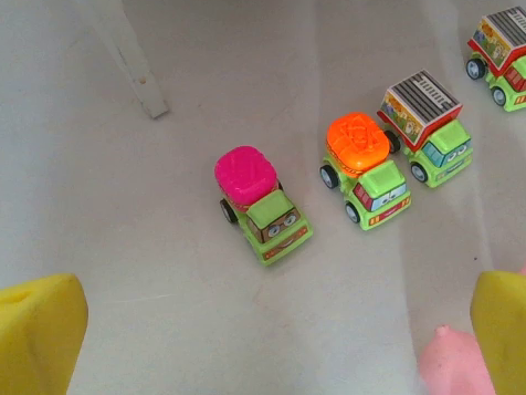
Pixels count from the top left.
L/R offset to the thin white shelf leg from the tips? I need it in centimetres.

7.8 cm to the left

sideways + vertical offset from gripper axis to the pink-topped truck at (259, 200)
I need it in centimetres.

0.7 cm to the left; 4.1 cm down

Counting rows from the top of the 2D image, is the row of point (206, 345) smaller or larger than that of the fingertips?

Larger

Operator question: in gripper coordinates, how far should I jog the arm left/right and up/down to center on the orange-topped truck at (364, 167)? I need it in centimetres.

4.1 cm to the right; 3.0 cm down

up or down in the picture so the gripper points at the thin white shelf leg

Up

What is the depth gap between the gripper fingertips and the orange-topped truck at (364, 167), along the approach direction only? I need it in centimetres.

10.6 cm

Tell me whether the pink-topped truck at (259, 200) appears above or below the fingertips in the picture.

Above

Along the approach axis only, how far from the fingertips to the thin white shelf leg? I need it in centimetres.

12.6 cm

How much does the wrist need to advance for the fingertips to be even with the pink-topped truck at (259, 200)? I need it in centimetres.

9.5 cm

